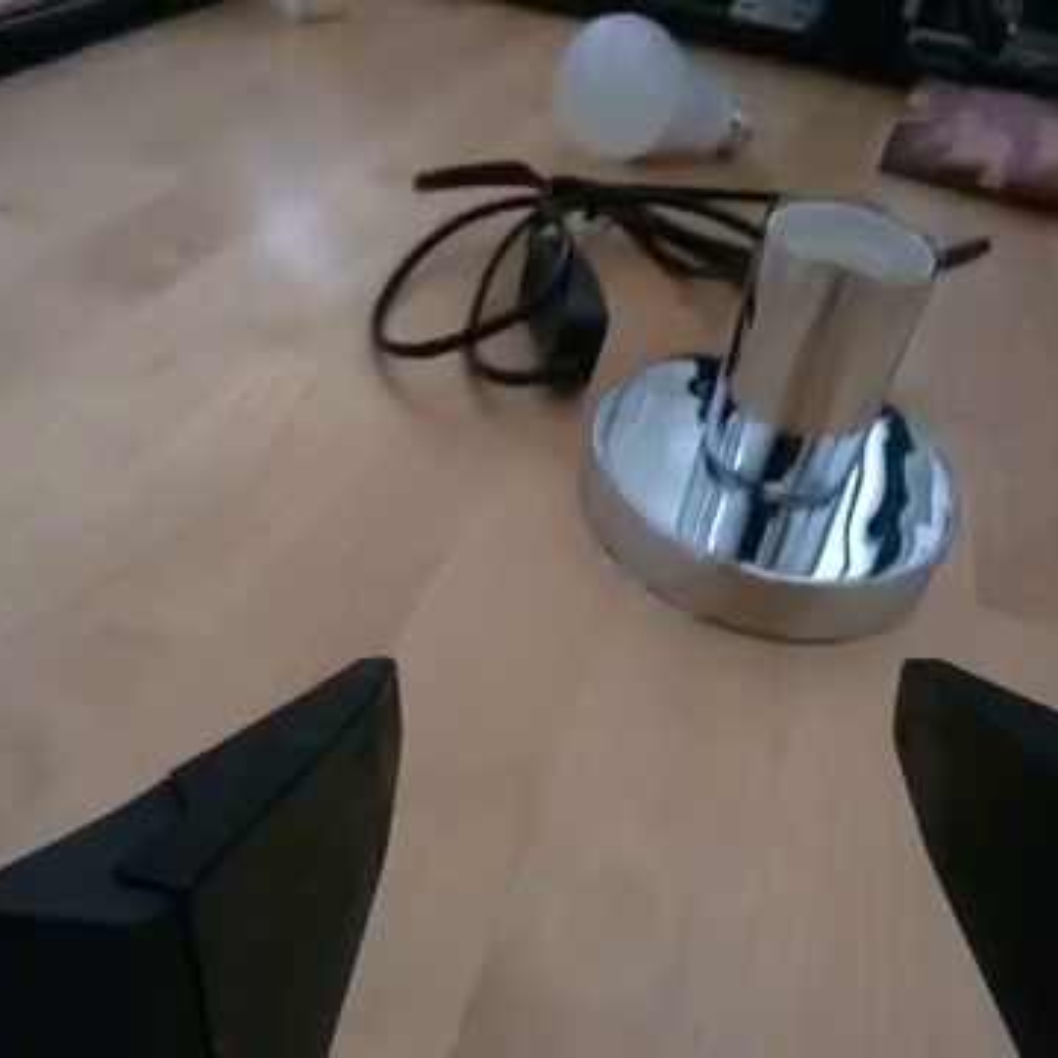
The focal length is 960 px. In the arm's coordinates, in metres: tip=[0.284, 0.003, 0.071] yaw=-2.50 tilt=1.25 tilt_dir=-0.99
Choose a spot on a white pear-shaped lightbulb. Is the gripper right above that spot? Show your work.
White pear-shaped lightbulb: pixel (642, 104)
Spot straight below the gripper: (543, 999)
Error right in the image ~ 0.029 m
Error up in the image ~ 0.369 m
Image right, in the arm's axes = (cos(yaw), sin(yaw)) = (cos(-2.50), sin(-2.50)) = (-0.801, -0.598)
Image up, in the arm's axes = (-sin(yaw), cos(yaw)) = (0.598, -0.801)
Move = error right * image right + error up * image up = 0.029 * (-0.801, -0.598) + 0.369 * (0.598, -0.801) = (0.197, -0.313) m
Target = tip + move = (0.284, 0.003) + (0.197, -0.313) = (0.481, -0.310) m
Length of the move = sqrt(0.197**2 + (-0.313)**2) = 0.370 m
Lined up (within 0.02 m)? 0.370 >= 0.02, so no
